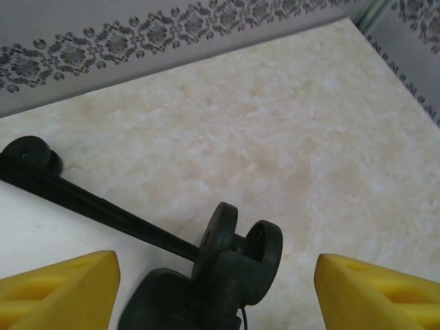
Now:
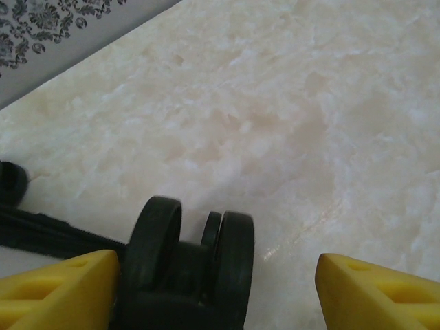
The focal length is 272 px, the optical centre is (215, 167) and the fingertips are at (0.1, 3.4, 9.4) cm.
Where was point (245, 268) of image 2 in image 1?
[277, 255]
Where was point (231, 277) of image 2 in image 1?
[270, 258]
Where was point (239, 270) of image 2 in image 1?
[274, 254]
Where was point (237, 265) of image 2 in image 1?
[274, 249]
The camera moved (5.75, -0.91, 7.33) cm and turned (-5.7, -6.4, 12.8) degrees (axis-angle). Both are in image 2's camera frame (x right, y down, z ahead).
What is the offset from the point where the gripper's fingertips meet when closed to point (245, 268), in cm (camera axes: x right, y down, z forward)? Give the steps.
Same point in image 1: (277, 255)
Lens distortion: small
Without the rotation = (277, 255) rotated by (5.7, 6.4, -12.8) degrees = (323, 209)
Parallax in x = 323 - 245 = 78 px
Pixels from centre = 323 - 215 = 108 px
Depth = (focal length · move right - pixels from centre · move ahead) / parallax = (272 · 5.75 - 108 · 7.33) / 78 = (1564 - 791.64) / 78 = 772.36 / 78 = 9.9 cm
Right of the camera = (x - centre x) · depth / focal length = (245 - 215) · 9.9 / 272 = 1.1 cm
Down from the camera = (y - centre y) · depth / focal length = (268 - 167) · 9.9 / 272 = 3.7 cm
Offset = (right, down, depth) - fingertips = (1.1, 3.7, 9.9) - (0.1, 3.4, 9.4) = (1.0, 0.3, 0.5) cm
Is that point where the fingertips would close? yes
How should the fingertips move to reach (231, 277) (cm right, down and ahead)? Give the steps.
Same point in image 1: (270, 258)
Lens distortion: small
Without the rotation = (270, 258) rotated by (5.7, 6.4, -12.8) degrees = (317, 214)
Parallax in x = 317 - 231 = 86 px
Pixels from centre = 317 - 215 = 102 px
Depth = (focal length · move right - pixels from centre · move ahead) / parallax = (272 · 5.75 - 102 · 7.33) / 86 = (1564 - 747.66) / 86 = 816.34 / 86 = 9.5 cm
Right of the camera = (x - centre x) · depth / focal length = (231 - 215) · 9.5 / 272 = 0.6 cm
Down from the camera = (y - centre y) · depth / focal length = (277 - 167) · 9.5 / 272 = 3.8 cm
Offset = (right, down, depth) - fingertips = (0.6, 3.8, 9.5) - (0.1, 3.4, 9.4) = (0.5, 0.4, 0.1) cm
Is that point where the fingertips would close? yes
